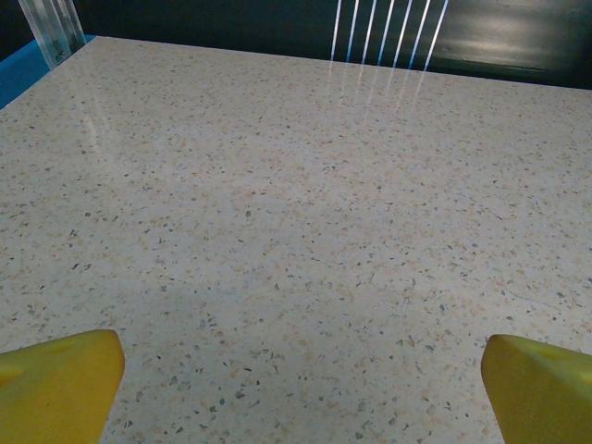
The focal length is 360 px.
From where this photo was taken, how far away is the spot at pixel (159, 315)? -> 181 millimeters.
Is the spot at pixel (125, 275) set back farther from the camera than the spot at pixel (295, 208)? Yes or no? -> No.
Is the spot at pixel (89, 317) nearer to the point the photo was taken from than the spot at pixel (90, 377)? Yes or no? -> No.
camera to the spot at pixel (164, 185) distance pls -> 246 millimeters.
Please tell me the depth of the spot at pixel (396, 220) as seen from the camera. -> 236 millimeters.
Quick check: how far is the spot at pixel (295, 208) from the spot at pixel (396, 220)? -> 67 millimeters.
